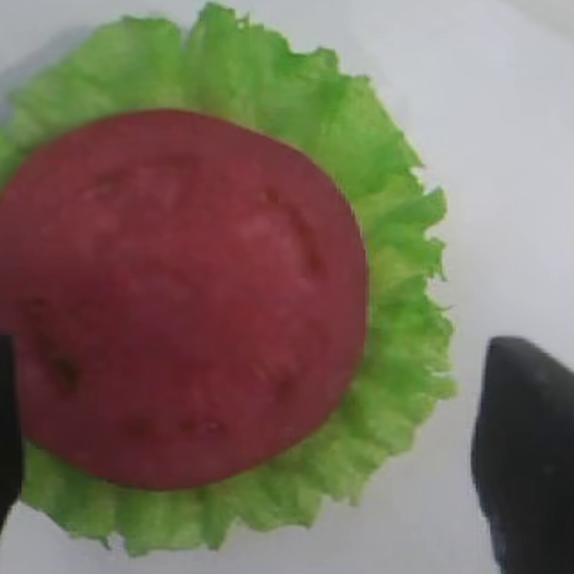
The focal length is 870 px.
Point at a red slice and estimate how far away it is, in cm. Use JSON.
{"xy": [172, 266], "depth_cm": 17.0}
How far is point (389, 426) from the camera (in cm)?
19.7
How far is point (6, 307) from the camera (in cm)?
17.2
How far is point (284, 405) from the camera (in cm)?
18.1
